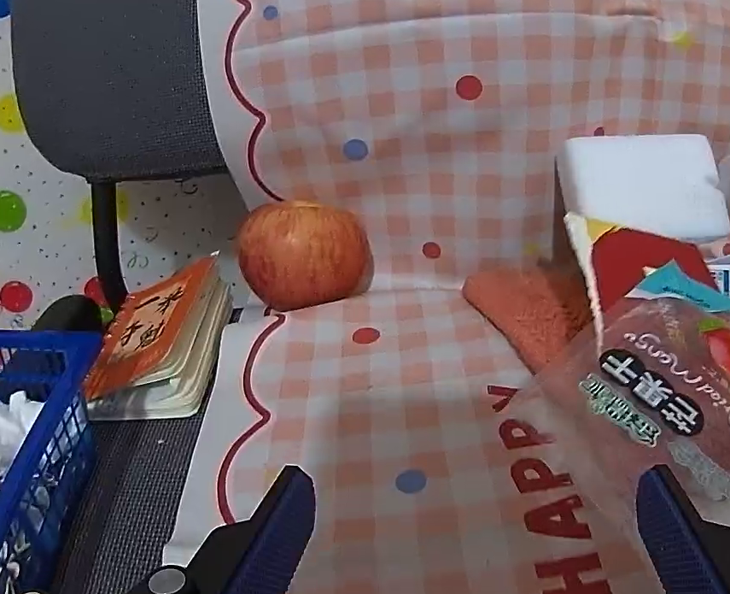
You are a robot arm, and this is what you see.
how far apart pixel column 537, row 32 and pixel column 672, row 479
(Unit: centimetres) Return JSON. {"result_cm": 26.0}
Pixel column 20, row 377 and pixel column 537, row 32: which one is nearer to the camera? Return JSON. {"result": "pixel column 20, row 377"}
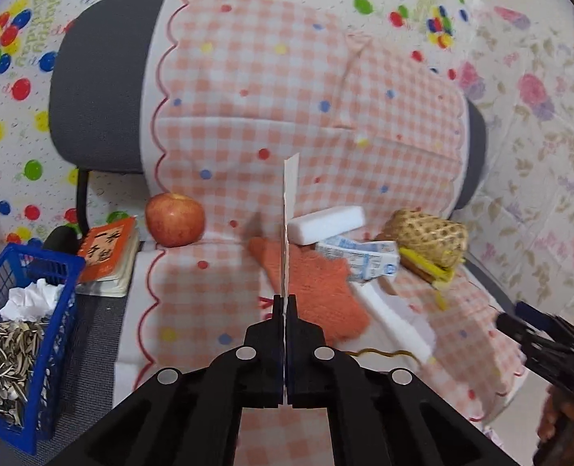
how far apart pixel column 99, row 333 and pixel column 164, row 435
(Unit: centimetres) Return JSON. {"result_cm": 19.1}
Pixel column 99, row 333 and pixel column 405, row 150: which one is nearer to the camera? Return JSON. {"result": "pixel column 99, row 333"}
